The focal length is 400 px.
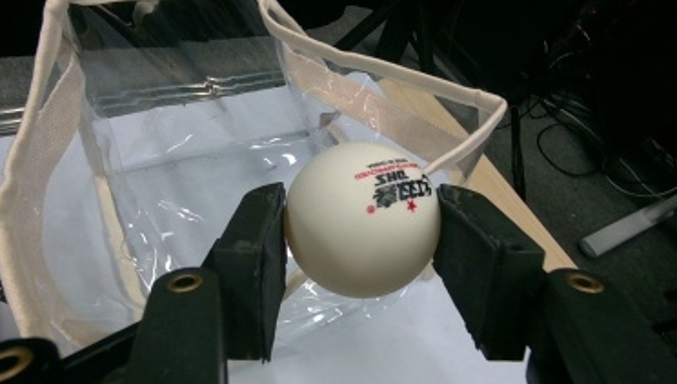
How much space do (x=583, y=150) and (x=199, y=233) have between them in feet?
5.413

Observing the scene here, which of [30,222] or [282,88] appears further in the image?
[282,88]

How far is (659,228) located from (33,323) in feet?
5.884

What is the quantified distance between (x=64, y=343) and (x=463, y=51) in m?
1.656

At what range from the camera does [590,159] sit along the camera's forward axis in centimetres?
155.3

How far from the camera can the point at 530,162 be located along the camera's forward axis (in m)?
1.465

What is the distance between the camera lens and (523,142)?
151.5cm

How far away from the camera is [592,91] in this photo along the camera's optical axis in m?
1.709

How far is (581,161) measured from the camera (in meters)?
1.532

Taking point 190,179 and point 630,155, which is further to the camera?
point 630,155

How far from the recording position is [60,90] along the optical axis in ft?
0.658

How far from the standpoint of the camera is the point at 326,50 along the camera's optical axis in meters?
0.243

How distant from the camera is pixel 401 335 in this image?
34.0cm

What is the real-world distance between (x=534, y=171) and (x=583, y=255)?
33.1 centimetres

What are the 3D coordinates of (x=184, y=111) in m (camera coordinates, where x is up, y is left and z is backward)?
(0.085, 0.164, -0.416)

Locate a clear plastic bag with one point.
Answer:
[170,173]

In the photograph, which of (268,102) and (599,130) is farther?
(599,130)

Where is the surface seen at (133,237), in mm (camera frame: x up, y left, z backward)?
(-39, 173, -329)
